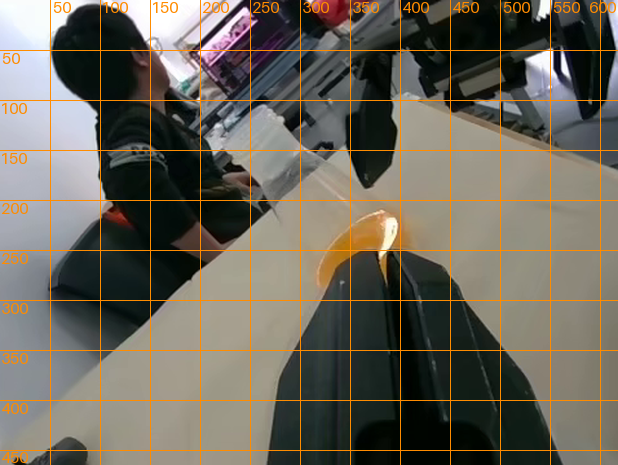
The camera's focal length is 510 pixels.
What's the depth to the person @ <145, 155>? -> 93.7 cm.
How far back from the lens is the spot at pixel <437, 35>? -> 22.8 cm.
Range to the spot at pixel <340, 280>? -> 8.0 cm.
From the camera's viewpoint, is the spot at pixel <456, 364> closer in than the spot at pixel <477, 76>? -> Yes.
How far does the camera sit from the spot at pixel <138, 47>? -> 113.6 cm.
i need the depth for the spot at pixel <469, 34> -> 22.7 cm.
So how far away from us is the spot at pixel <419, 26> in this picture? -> 22.5 cm.
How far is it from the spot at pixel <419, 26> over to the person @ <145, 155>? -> 79.1 cm.
